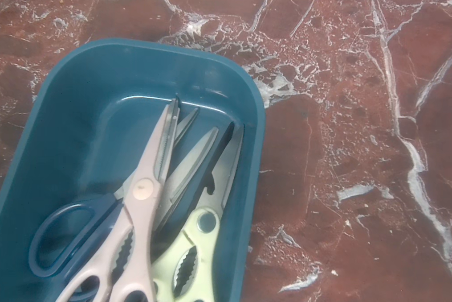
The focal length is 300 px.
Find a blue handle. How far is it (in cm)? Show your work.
Pixel: (102, 206)
Edges: (48, 216), (92, 247)
Size in pixels = √((92 - 48)² + (247 - 216)²) = 54 px
Physical size ≈ 4.3 cm
Depth = focal length · physical size / size in pixels = 300 · 4.3 / 54 = 23.9 cm
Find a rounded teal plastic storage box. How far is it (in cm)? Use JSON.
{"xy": [107, 89], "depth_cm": 26.7}
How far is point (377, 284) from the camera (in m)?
0.248
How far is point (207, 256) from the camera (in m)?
0.231
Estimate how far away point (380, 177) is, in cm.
27.1
